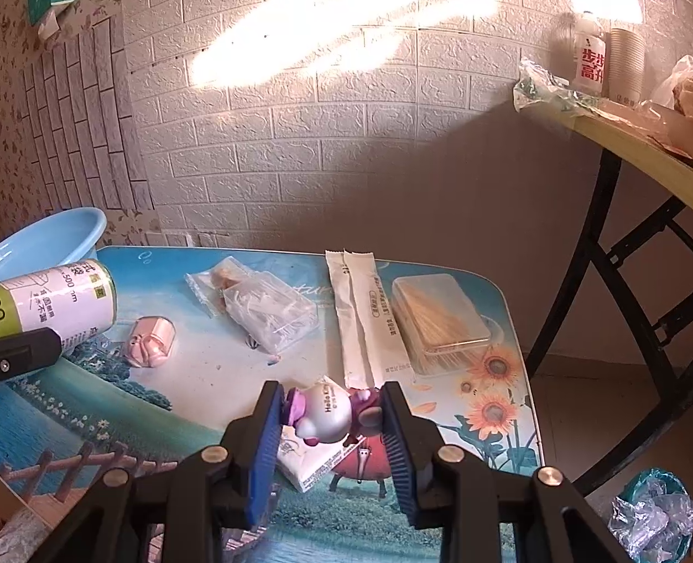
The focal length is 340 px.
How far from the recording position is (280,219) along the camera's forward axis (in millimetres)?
792

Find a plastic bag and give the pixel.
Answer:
(656, 514)

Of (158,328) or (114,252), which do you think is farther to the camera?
(114,252)

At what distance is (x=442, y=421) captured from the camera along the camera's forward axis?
211 millimetres

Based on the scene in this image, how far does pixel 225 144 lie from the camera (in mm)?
701

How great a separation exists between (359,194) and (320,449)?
616 mm

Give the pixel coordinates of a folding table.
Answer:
[672,177]

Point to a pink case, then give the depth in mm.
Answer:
(152, 340), 237 mm

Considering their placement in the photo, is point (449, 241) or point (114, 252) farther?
point (449, 241)

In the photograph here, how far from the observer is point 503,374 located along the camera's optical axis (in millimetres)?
244

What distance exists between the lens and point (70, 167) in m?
0.80

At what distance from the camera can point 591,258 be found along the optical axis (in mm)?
508

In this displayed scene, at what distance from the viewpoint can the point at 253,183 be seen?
0.75 metres

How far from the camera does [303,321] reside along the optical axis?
0.27 meters

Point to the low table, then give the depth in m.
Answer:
(385, 558), 0.134 m

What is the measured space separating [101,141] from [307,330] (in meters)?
0.93

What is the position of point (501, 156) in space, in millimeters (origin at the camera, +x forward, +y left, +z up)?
(598, -314, 255)

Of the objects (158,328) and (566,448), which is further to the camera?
(566,448)

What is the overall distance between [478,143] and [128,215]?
977 millimetres

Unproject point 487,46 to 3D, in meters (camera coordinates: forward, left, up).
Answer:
(0.480, -0.267, 0.441)

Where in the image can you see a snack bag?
[219, 282]

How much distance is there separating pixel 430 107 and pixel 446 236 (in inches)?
11.26

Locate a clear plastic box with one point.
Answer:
[274,315]
